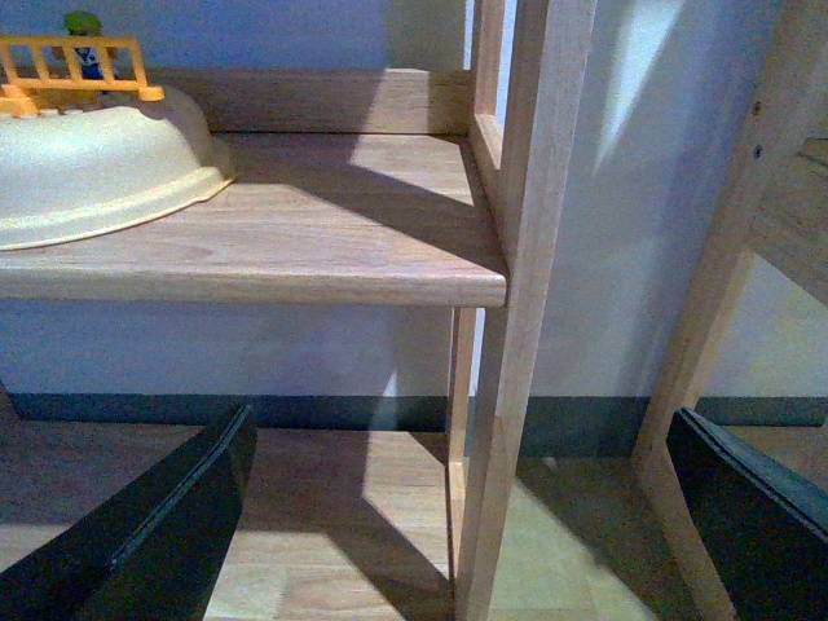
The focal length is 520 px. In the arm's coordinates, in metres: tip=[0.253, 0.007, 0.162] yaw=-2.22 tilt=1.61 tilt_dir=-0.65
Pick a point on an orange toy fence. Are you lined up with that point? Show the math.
Orange toy fence: pixel (71, 66)
Spot straight below the gripper: (445, 574)
Gap right in the picture ≈ -0.204 m
Gap up in the picture ≈ 0.243 m
Picture right, in the arm's axes = (cos(yaw), sin(yaw)) = (cos(-2.22), sin(-2.22)) = (-0.605, -0.797)
Picture up, in the arm's axes = (-sin(yaw), cos(yaw)) = (0.797, -0.605)
Move = gap right * picture right + gap up * picture up = -0.204 * (-0.605, -0.797) + 0.243 * (0.797, -0.605) = (0.317, 0.016) m
Goal = tip + move = (0.253, 0.007) + (0.317, 0.016) = (0.570, 0.023) m
Distance to move = sqrt(0.317^2 + 0.016^2) = 0.317 m
Lined up (within 0.02 m)? 0.317 >= 0.02, so no
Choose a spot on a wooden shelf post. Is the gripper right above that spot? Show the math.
Wooden shelf post: pixel (518, 312)
Spot straight below the gripper: (445, 574)
Gap right in the picture ≈ 0.044 m
Gap up in the picture ≈ 0.147 m
Picture right, in the arm's axes = (cos(yaw), sin(yaw)) = (cos(-2.22), sin(-2.22)) = (-0.605, -0.797)
Picture up, in the arm's axes = (-sin(yaw), cos(yaw)) = (0.797, -0.605)
Move = gap right * picture right + gap up * picture up = 0.044 * (-0.605, -0.797) + 0.147 * (0.797, -0.605) = (0.091, -0.124) m
Goal = tip + move = (0.253, 0.007) + (0.091, -0.124) = (0.344, -0.117) m
Distance to move = sqrt(0.091^2 + (-0.124)^2) = 0.154 m
Lined up (within 0.02 m)? 0.154 >= 0.02, so no
